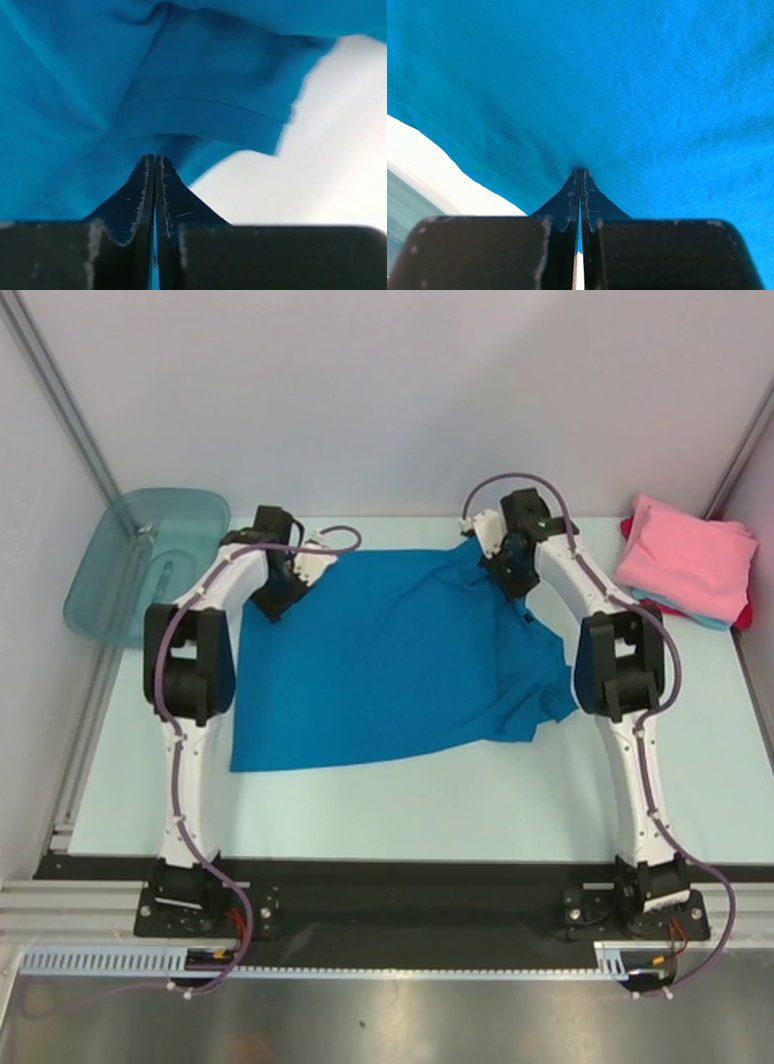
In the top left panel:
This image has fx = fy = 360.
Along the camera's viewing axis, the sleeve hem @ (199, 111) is 15 cm out.
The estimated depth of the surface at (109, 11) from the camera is 12 cm.
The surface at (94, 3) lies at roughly 12 cm from the camera.
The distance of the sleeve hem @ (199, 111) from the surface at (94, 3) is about 6 cm.
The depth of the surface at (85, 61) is 12 cm.
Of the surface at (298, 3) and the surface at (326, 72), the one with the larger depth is the surface at (326, 72).
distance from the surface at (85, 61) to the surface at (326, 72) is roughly 11 cm
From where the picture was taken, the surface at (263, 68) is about 15 cm away.
